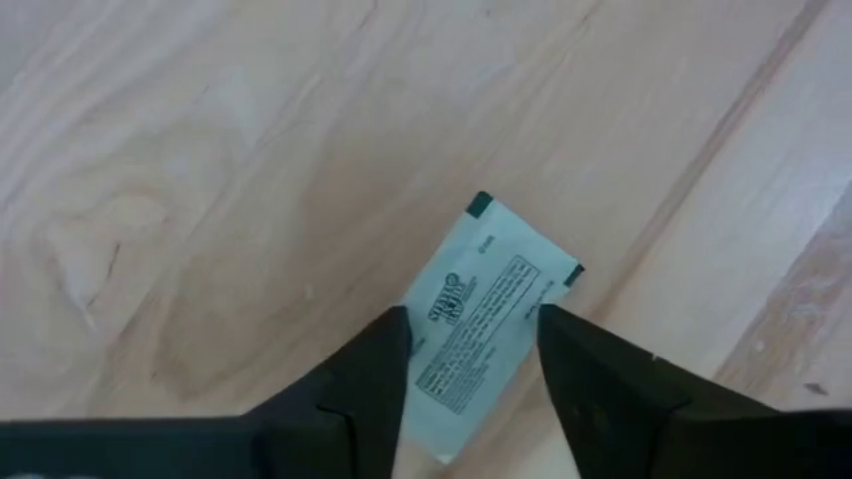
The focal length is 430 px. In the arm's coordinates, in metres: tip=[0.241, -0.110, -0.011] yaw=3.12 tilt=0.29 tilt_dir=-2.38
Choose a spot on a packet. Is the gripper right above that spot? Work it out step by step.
Packet: pixel (453, 319)
Where the gripper would land: (469, 319)
Error right in the image ≈ -0.006 m
Error up in the image ≈ 0.003 m
Image right, in the arm's axes = (cos(yaw), sin(yaw)) = (cos(3.12), sin(3.12)) = (-1.000, 0.022)
Image up, in the arm's axes = (-sin(yaw), cos(yaw)) = (-0.022, -1.000)
Move = error right × image right + error up × image up = -0.006 × (-1.000, 0.022) + 0.003 × (-0.022, -1.000) = (0.006, -0.003) m
New position = tip + move = (0.241, -0.110) + (0.006, -0.003) = (0.247, -0.113) m
Distance to move = √(0.006² + (-0.003)²) = 0.007 m
Lined up (within 0.02 m)? 0.007 < 0.02, so yes
